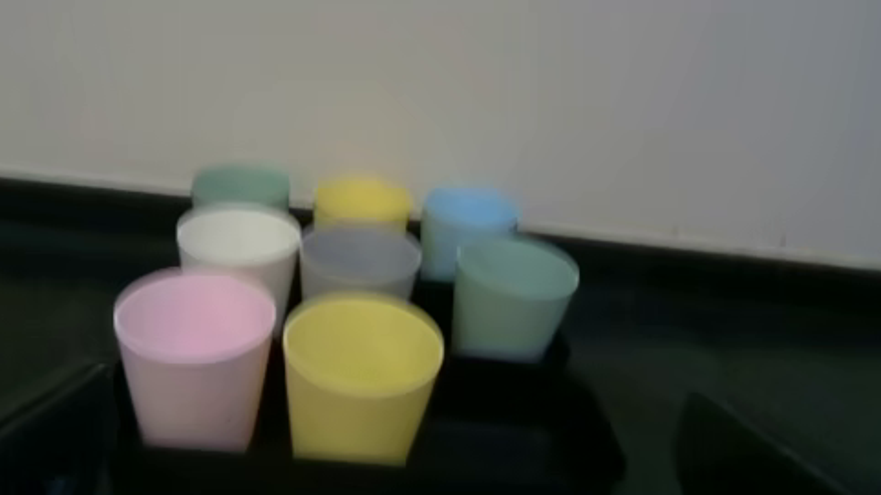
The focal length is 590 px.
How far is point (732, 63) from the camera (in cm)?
46.4
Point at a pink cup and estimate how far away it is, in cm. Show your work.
Location: (191, 316)
Opposite edges: (179, 446), (200, 272)
Span in the image = √((200 - 179)² + (446 - 272)²) = 175 px
Physical span ≈ 8.5 cm
Depth = focal length · physical span / span in the image = 590 · 8.5 / 175 = 28.7 cm
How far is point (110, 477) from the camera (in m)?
0.280
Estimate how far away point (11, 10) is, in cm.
45.0
